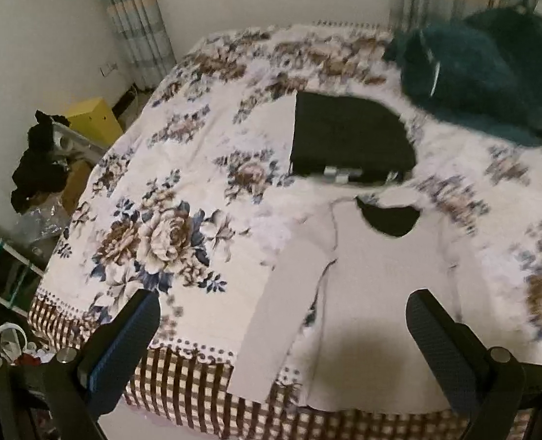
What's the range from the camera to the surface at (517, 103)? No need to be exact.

69 centimeters

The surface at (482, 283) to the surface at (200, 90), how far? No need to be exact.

115 centimeters

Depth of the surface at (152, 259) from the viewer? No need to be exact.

71 centimeters

